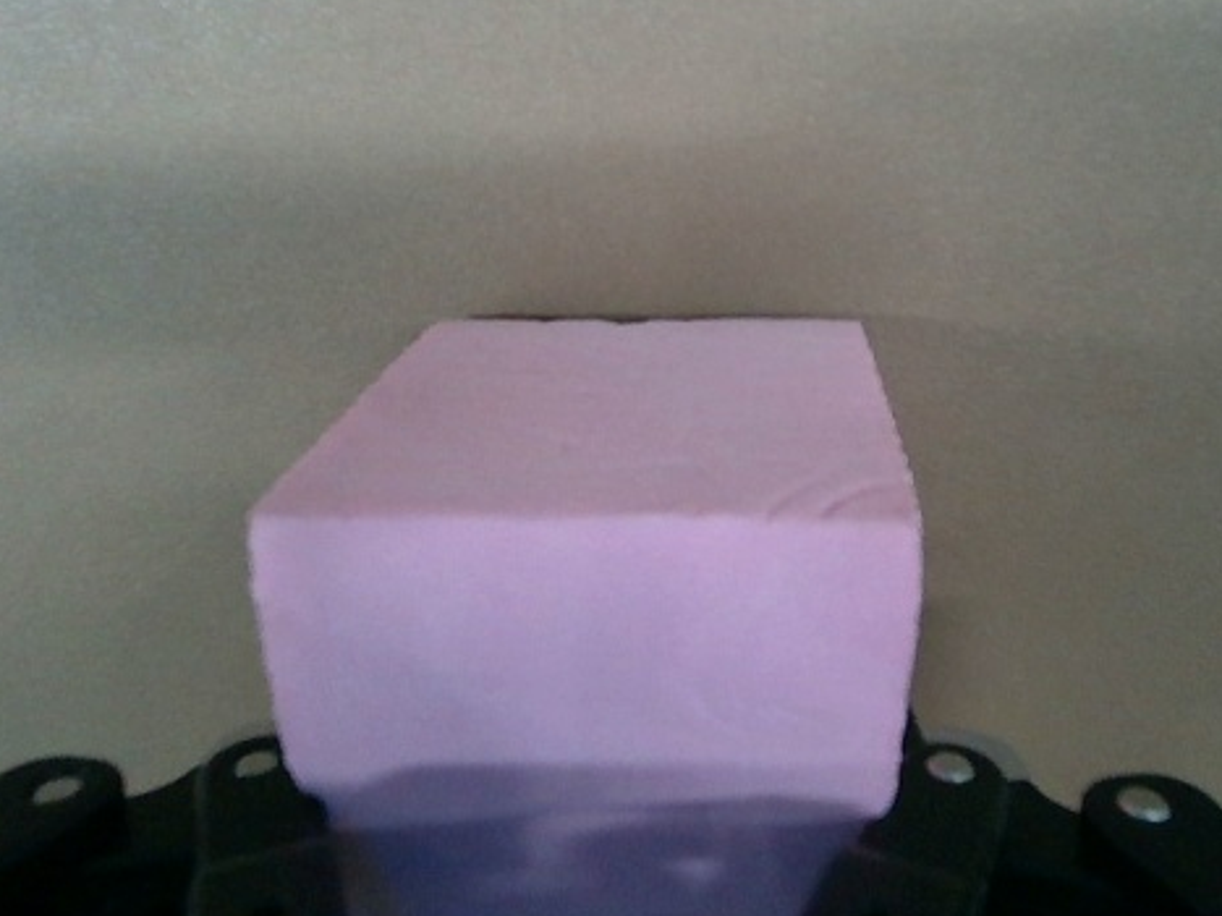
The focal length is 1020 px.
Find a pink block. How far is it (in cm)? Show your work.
Pixel: (592, 563)
Endpoints: (255, 579), (919, 561)
Size in pixels = √((919 − 255)² + (579 − 561)²) = 664 px
Physical size ≈ 6.3 cm
Depth = focal length × physical size ÷ size in pixels = 1020 × 6.3 ÷ 664 = 9.7 cm
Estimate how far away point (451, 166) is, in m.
0.143
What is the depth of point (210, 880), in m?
0.088
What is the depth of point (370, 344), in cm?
15.2
